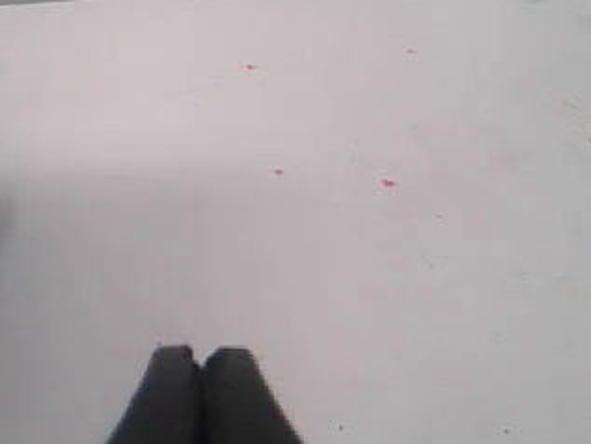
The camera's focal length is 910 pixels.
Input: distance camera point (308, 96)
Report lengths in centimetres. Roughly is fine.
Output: 59 centimetres
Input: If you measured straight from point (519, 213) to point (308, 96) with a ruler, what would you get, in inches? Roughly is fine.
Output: 6 inches
